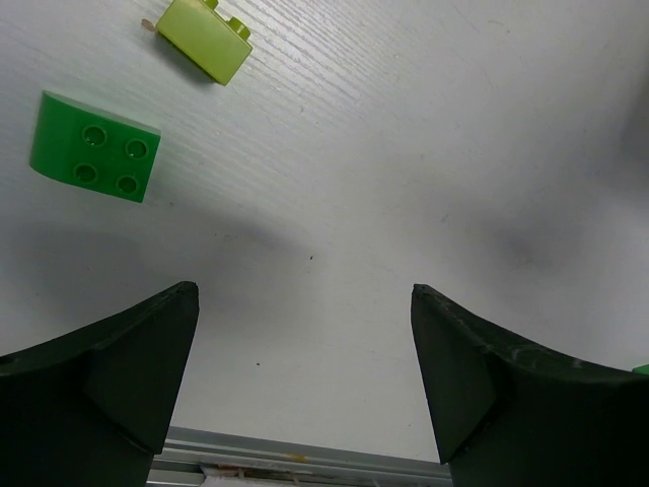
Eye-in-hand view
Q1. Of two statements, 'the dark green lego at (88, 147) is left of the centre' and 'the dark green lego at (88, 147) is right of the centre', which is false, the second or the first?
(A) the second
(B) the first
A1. (A) the second

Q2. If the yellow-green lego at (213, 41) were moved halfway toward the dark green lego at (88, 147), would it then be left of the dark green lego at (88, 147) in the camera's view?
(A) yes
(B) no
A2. (B) no

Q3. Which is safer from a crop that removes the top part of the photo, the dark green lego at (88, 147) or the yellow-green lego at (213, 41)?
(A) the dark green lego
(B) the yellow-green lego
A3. (A) the dark green lego

